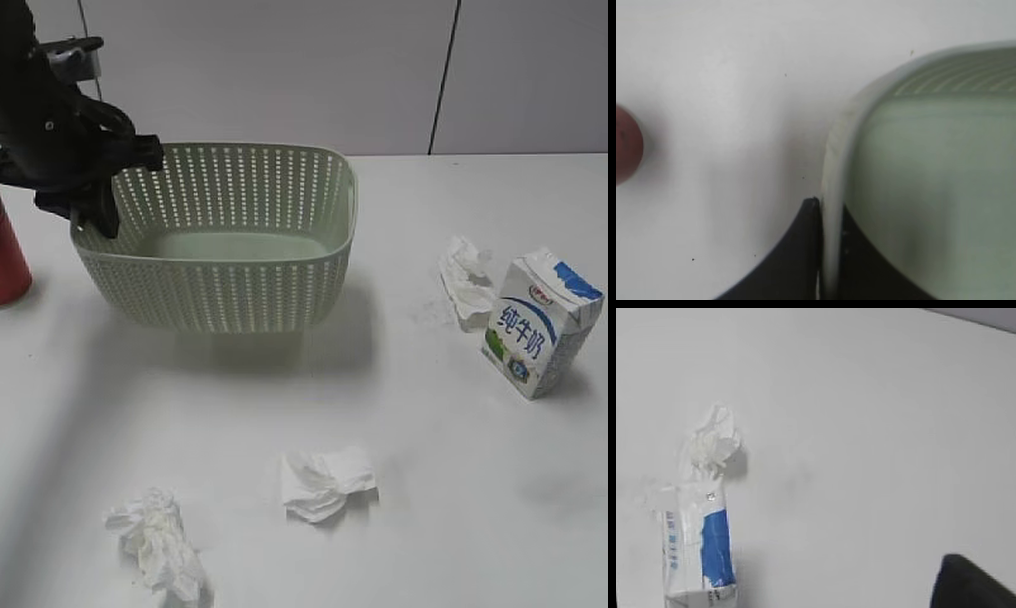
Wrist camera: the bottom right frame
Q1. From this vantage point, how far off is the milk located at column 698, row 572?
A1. 26.6 cm.

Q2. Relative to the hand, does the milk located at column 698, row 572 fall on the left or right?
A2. Left.

